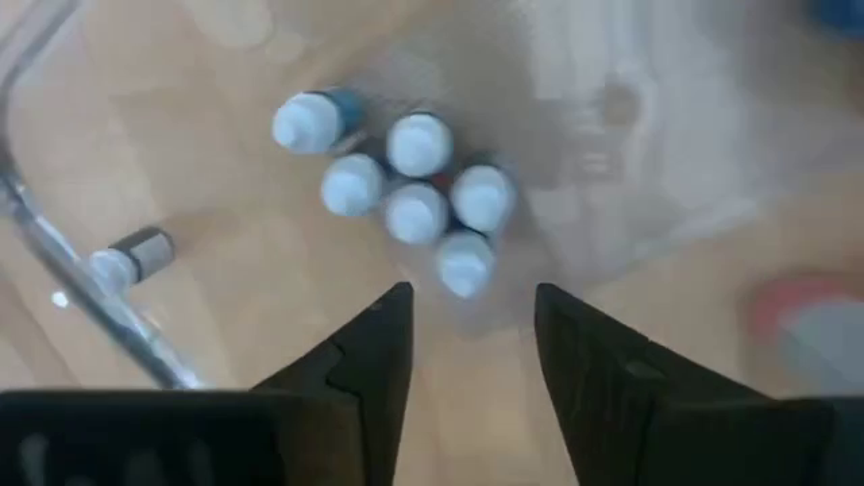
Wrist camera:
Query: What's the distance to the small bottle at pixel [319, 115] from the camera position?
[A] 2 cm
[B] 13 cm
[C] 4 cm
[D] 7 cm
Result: [B]
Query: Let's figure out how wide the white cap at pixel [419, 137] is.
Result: 2 cm
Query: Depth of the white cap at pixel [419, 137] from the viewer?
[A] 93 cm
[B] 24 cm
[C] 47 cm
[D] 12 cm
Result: [D]
